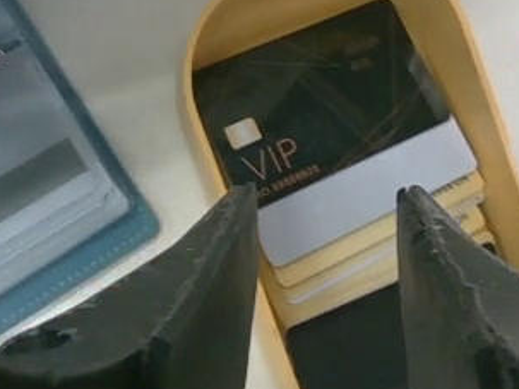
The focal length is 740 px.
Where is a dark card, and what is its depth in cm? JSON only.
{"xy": [314, 100], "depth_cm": 26.7}
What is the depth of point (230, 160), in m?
0.254
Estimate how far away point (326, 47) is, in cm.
27.3
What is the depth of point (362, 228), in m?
0.262
